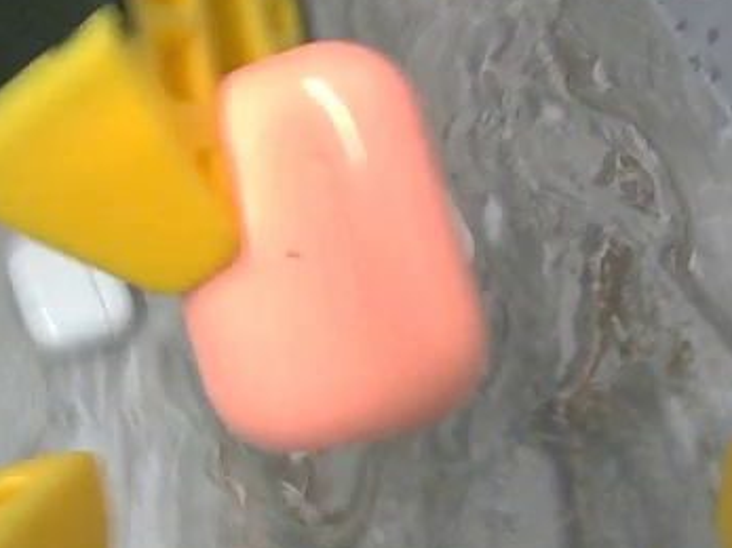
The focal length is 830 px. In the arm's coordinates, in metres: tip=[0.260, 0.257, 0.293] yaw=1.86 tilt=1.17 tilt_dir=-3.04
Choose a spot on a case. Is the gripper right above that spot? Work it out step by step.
Case: pixel (334, 247)
Going straight down, the gripper lands: below the image
Offset right in the image ≈ -0.009 m
Offset up in the image ≈ 0.032 m
Image right, in the arm's axes = (cos(yaw), sin(yaw)) = (cos(1.86), sin(1.86)) = (-0.285, 0.958)
Image up, in the arm's axes = (-sin(yaw), cos(yaw)) = (-0.958, -0.285)
Move = offset right × image right + offset up × image up = -0.009 × (-0.285, 0.958) + 0.032 × (-0.958, -0.285) = (-0.028, -0.018) m
Goal = tip + move = (0.260, 0.257) + (-0.028, -0.018) = (0.232, 0.239) m
Length of the move = √((-0.028)² + (-0.018)²) = 0.033 m
Lined up (within 0.02 m)? 0.033 ≥ 0.02, so no
